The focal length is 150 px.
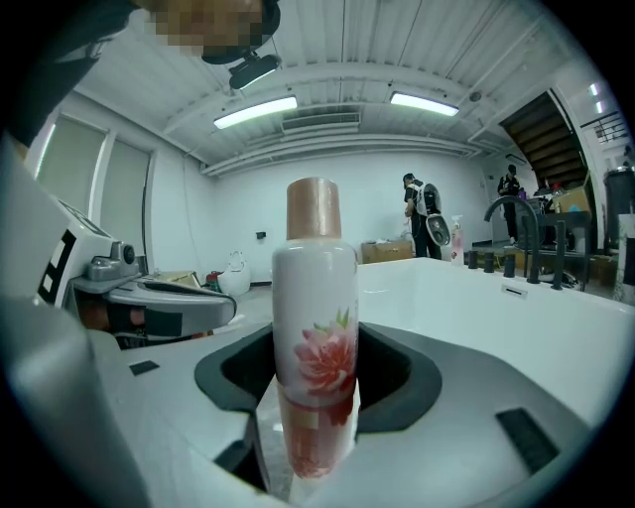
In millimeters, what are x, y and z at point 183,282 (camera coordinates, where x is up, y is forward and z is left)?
(-215, 827, 932)

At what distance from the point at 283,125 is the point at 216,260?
2.892 metres

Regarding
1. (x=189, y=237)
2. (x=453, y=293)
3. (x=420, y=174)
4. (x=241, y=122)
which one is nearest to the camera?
(x=453, y=293)

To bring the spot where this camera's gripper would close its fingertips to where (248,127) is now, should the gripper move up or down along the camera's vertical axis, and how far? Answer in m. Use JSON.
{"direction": "up", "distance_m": 2.174}

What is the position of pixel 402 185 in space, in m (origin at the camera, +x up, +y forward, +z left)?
(1.337, 2.631, -1.714)

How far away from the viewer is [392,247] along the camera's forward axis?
1959 millimetres

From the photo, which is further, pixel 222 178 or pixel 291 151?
pixel 222 178

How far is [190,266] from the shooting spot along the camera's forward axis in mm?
2176

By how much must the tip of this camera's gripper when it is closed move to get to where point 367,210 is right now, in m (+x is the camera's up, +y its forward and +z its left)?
(0.828, 2.610, -0.969)

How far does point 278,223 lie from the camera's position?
285.3 cm

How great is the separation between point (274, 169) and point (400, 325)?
326.1cm

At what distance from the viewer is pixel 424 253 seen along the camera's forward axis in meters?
1.852

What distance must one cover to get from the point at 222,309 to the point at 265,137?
3179mm

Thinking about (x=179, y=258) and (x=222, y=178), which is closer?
(x=179, y=258)

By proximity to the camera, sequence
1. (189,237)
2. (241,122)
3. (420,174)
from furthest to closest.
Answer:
1. (420,174)
2. (189,237)
3. (241,122)

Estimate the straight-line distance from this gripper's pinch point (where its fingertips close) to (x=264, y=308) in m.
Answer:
1.946

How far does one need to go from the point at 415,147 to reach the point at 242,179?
145.80 inches

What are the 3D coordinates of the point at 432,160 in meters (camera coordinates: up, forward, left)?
(2.024, 2.526, -2.548)

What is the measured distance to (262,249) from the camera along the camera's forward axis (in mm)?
2903

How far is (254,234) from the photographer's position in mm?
2898

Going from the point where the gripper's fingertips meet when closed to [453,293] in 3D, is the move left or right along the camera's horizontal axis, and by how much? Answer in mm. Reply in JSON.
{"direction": "right", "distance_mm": 682}

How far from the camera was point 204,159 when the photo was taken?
2.305 metres

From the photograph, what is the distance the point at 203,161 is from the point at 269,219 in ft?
6.099

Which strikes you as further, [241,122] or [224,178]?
[224,178]

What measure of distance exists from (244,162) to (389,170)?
2858 millimetres

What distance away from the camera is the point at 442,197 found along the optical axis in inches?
100.84

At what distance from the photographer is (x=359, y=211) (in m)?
2.730
